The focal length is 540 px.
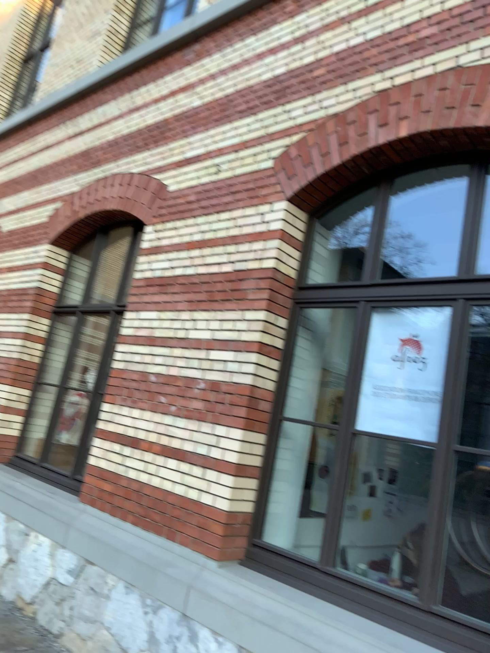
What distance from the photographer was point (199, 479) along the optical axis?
135 inches

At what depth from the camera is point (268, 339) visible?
3553 mm

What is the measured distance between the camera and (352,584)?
112 inches

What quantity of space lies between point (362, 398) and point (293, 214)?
1352 mm

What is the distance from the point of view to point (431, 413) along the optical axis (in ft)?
9.39

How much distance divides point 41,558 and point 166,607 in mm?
1415

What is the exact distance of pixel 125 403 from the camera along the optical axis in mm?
4070

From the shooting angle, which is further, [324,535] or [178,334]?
[178,334]

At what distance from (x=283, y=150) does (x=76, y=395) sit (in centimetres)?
288

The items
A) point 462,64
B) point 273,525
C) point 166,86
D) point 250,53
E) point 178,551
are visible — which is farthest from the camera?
point 166,86

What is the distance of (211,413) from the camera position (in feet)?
11.5

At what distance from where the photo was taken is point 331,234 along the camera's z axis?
4.73 m

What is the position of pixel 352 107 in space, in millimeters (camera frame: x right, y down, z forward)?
(684, -1344, 3426)

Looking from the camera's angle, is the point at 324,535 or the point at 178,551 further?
the point at 178,551

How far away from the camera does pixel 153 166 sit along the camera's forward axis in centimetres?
470

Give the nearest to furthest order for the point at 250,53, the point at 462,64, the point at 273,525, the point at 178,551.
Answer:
the point at 462,64, the point at 178,551, the point at 273,525, the point at 250,53

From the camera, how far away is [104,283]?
4.90 meters

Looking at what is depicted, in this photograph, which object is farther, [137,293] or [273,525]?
[137,293]

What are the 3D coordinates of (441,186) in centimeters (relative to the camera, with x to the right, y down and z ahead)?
(140, -94, 383)

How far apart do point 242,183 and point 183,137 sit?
0.97 m

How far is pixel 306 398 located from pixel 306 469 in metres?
0.56

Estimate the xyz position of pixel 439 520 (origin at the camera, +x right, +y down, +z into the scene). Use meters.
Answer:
(0.97, 1.00, 2.70)

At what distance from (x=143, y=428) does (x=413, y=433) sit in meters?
1.89
